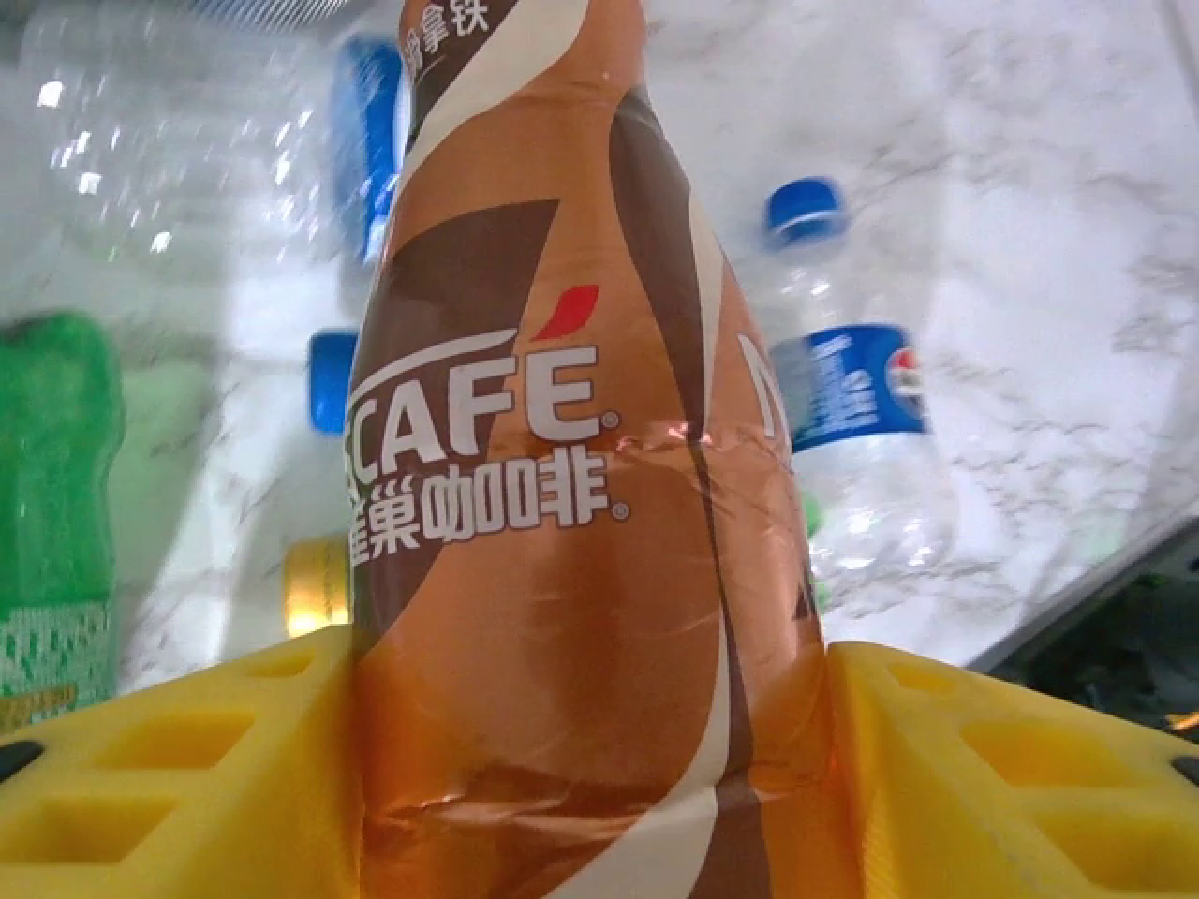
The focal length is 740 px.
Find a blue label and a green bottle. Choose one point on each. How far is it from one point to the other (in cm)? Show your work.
Blue label: at (868, 388), depth ~ 25.6 cm
Green bottle: at (60, 373), depth ~ 16.8 cm
Gap in the image plane ~ 21.9 cm
Depth gap = 25.6 - 16.8 = 8.8 cm
Straight-line distance = sqrt(gap in the image plane**2 + depth gap**2) = sqrt(21.9**2 + 8.8**2) = 23.6 cm
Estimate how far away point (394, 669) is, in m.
0.08
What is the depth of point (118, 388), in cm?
18.1
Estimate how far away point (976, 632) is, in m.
0.34
